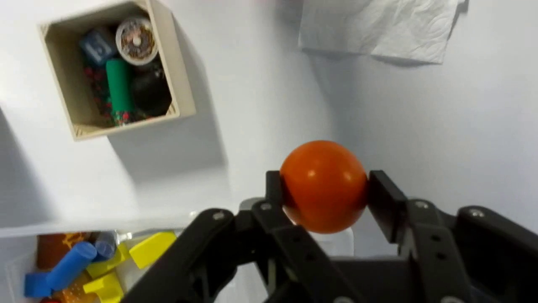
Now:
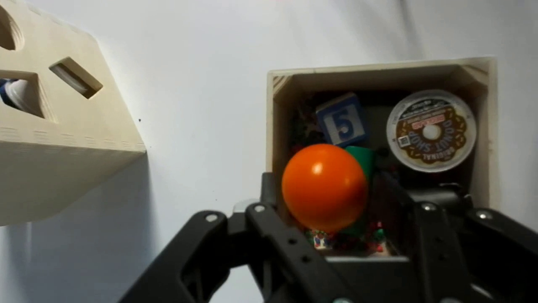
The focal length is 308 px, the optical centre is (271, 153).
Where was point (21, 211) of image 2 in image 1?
out of view
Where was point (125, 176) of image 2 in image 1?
out of view
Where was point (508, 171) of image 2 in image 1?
[206, 55]
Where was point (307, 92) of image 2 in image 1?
[78, 32]
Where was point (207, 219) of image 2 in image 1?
on the gripper
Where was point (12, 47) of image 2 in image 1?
out of view
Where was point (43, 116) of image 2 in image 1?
out of view
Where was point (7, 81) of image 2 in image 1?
out of view
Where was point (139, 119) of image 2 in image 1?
out of view
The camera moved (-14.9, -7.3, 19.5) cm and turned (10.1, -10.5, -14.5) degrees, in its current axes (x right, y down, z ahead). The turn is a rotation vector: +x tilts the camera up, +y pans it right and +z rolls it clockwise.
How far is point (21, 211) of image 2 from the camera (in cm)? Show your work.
In image 1: out of view, so can't triangulate
Depth ≈ 27.9 cm
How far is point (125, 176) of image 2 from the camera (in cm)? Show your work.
In image 1: out of view, so can't triangulate
Depth ≈ 30.3 cm
